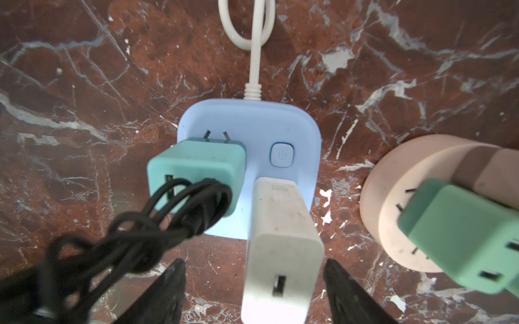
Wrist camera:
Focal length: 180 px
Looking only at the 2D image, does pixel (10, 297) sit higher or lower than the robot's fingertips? Lower
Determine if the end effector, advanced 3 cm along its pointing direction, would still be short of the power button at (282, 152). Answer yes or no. Yes
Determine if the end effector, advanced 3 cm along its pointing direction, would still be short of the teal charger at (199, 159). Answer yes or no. No
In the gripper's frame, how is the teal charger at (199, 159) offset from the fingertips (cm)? 2.3 left, 5.3 up and 1.2 forward
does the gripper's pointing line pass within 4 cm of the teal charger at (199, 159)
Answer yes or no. No
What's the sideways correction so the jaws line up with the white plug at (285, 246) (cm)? 1.5 right
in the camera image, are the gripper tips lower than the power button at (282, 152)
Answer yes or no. Yes
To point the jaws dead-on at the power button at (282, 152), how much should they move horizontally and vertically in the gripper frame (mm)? 21 right and 38 up
